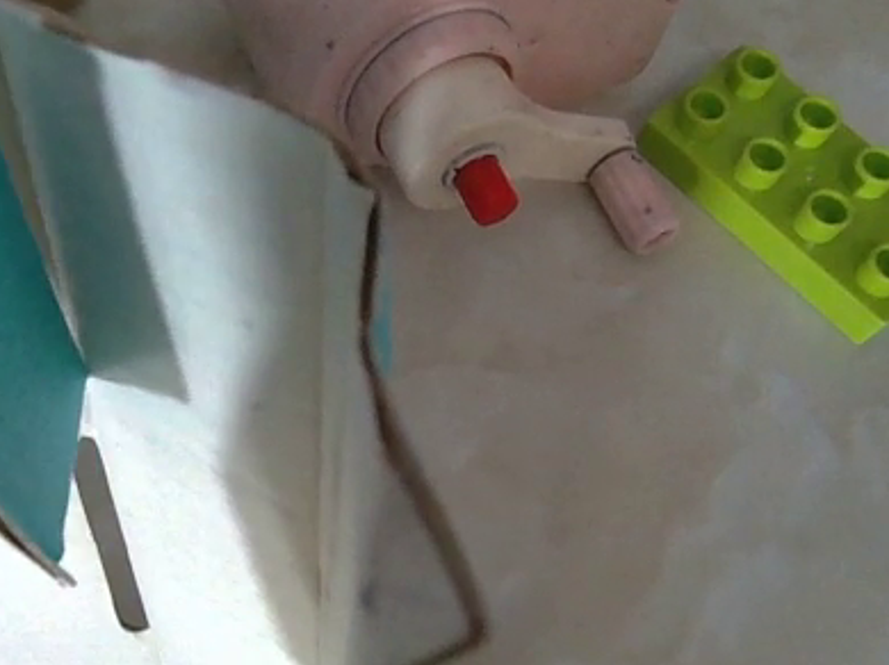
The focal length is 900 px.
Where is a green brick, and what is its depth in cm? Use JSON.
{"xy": [824, 201], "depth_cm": 17.7}
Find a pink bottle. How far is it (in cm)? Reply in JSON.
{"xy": [434, 30], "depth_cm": 14.9}
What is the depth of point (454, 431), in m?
0.17
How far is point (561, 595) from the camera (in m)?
0.16
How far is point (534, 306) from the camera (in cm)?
18.3
